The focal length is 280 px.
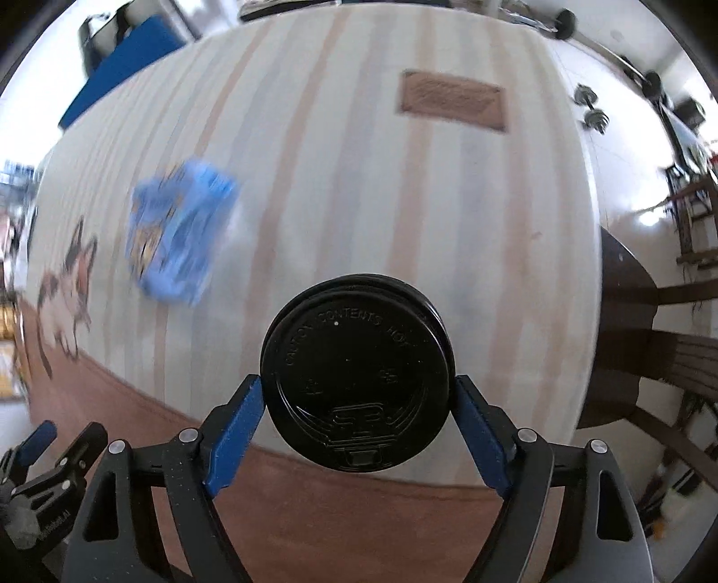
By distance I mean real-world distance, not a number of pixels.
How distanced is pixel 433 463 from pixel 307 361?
0.356 feet

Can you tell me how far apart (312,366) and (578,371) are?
165mm

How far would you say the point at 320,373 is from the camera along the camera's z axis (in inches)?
4.08

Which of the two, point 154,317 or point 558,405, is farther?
point 154,317

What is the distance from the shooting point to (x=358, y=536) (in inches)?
5.83

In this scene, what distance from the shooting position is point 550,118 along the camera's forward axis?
0.443ft

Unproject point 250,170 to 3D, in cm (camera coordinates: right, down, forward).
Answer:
(-7.1, -9.0, 16.2)

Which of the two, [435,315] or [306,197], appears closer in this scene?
[435,315]

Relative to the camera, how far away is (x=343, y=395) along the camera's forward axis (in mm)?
104

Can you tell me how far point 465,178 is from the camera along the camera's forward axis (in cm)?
14.5

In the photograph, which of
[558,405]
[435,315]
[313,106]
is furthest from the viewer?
[313,106]

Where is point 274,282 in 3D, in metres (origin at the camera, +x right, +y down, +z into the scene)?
(-0.048, -0.012, 0.159)

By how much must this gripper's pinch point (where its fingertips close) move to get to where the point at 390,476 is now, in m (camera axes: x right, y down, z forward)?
(0.021, 0.072, 0.018)

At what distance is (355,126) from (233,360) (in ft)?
0.552

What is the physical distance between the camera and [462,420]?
3.63 inches

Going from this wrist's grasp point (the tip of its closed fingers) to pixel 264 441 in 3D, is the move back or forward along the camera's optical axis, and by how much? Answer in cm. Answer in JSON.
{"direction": "forward", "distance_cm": 2.9}

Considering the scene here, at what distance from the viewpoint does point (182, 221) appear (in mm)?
140

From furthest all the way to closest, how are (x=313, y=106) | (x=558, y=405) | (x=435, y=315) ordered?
(x=313, y=106)
(x=558, y=405)
(x=435, y=315)

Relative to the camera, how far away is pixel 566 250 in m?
0.136

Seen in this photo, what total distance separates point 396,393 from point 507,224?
4.61 inches

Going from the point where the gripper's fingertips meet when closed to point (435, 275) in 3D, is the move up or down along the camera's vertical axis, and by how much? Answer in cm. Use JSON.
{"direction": "up", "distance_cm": 5.2}

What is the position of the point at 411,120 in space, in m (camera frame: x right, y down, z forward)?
(0.037, -0.119, 0.149)

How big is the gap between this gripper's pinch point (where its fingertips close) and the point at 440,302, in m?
0.061

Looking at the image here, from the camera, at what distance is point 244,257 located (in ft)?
0.530

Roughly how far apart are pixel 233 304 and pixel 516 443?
16.2cm

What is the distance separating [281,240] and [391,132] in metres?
0.098
